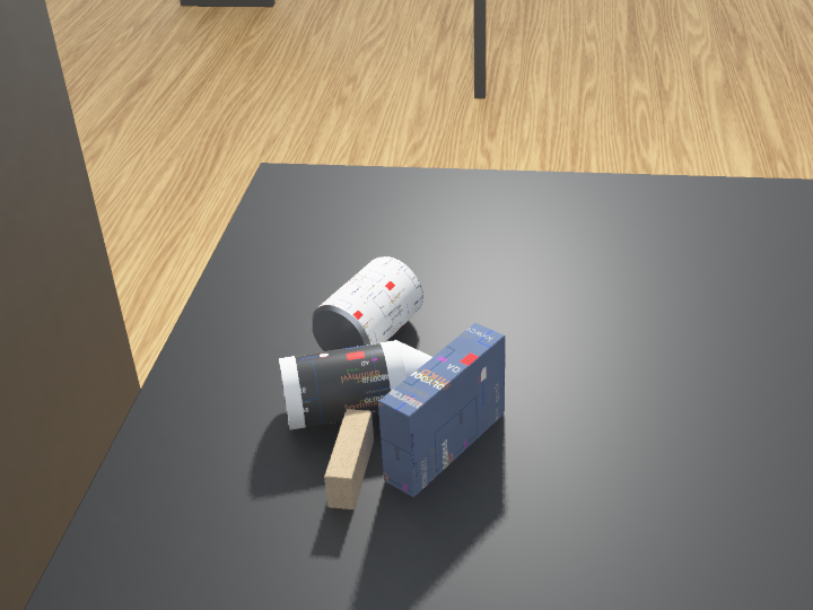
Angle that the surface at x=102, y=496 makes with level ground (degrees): 0 degrees
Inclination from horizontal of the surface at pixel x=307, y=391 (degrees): 52 degrees
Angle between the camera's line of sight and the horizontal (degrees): 36 degrees
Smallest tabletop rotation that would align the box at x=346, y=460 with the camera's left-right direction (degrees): 80 degrees
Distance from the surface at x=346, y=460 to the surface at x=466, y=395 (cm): 12 cm
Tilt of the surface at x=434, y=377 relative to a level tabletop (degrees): 0 degrees
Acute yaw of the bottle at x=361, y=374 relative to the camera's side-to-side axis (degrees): 11 degrees
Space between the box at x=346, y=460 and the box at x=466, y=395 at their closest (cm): 2 cm
